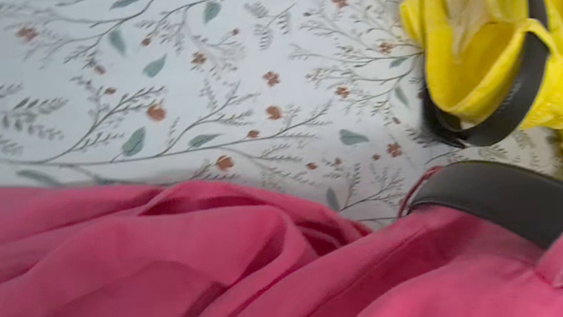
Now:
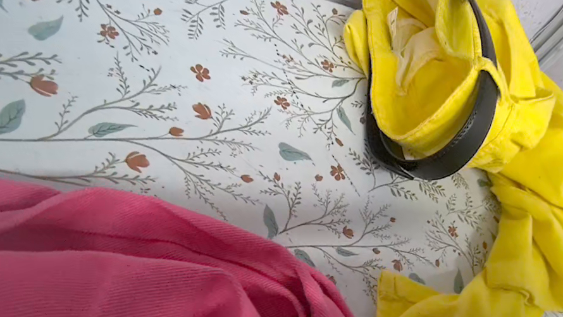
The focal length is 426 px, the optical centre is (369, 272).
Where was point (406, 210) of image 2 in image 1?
hidden
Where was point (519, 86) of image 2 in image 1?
out of view
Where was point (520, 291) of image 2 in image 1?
out of view
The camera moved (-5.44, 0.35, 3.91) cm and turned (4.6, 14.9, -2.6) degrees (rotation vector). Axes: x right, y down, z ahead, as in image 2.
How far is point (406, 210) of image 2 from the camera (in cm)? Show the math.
Match in image 1: hidden, so can't triangulate
Depth by eye ≈ 41.5 cm
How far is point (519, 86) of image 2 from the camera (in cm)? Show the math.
Match in image 1: out of view, so can't triangulate
Depth by eye ≈ 43.4 cm
